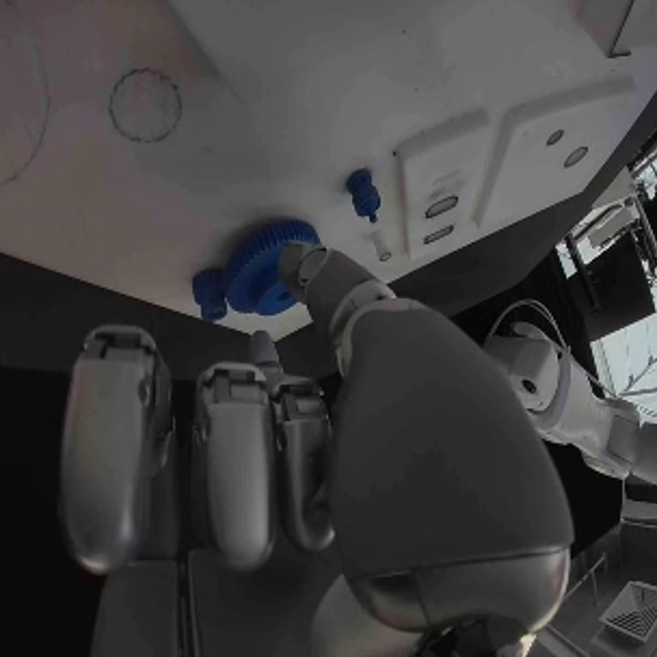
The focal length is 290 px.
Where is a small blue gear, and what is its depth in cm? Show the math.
Location: (251, 275)
Edge pixels: (249, 313), (286, 221)
Apparent size = sqrt((286 - 249)^2 + (313 - 221)^2) = 99 px
Physical size: about 5.2 cm
Distance from the camera = focal length * physical size / apparent size = 290 * 5.2 / 99 = 15.2 cm
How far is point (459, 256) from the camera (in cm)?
30.2
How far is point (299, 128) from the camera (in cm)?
10.1
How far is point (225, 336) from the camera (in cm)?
26.2
